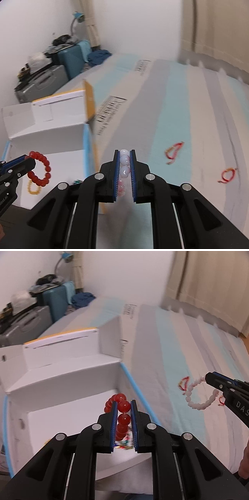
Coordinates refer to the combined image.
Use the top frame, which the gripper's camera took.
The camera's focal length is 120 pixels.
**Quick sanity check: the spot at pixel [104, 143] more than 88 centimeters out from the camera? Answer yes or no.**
no

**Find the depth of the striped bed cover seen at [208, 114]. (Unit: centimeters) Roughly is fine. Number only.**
48

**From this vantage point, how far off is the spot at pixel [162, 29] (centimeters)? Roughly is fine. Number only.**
77

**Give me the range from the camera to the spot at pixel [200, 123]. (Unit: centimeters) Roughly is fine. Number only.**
45

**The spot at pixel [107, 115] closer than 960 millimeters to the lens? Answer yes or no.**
yes

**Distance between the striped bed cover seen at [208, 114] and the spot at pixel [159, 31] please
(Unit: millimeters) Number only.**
870

